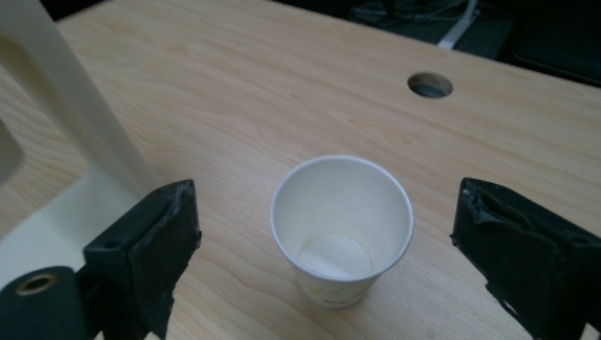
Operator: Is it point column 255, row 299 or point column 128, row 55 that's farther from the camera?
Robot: point column 128, row 55
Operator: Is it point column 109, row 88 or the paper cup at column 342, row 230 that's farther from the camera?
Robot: point column 109, row 88
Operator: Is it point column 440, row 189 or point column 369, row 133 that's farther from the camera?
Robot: point column 369, row 133
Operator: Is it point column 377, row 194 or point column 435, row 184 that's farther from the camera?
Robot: point column 435, row 184
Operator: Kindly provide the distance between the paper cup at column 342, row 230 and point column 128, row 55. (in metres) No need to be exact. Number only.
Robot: 0.38
